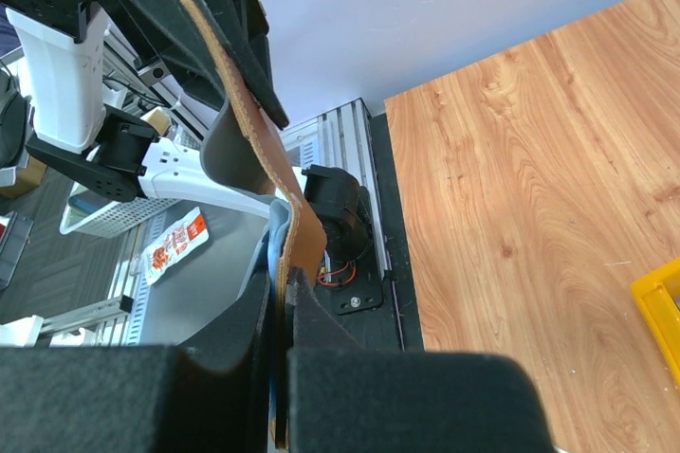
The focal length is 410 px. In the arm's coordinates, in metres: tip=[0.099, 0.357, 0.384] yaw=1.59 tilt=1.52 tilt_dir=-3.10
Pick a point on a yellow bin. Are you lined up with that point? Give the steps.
Yellow bin: pixel (674, 281)
Spot straight below the gripper: (461, 437)
Gap right in the picture ≈ 0.211 m
Gap up in the picture ≈ 0.096 m
Picture right, in the arm's axes = (cos(yaw), sin(yaw)) = (cos(1.59), sin(1.59)) = (-0.019, 1.000)
Picture up, in the arm's axes = (-sin(yaw), cos(yaw)) = (-1.000, -0.019)
Move = gap right × picture right + gap up × picture up = 0.211 × (-0.019, 1.000) + 0.096 × (-1.000, -0.019) = (-0.100, 0.209) m
New position = tip + move = (0.099, 0.357) + (-0.100, 0.209) = (-0.001, 0.566) m
Distance to move = √((-0.100)² + 0.209²) = 0.232 m
Lined up (within 0.02 m)? 0.232 ≥ 0.02, so no
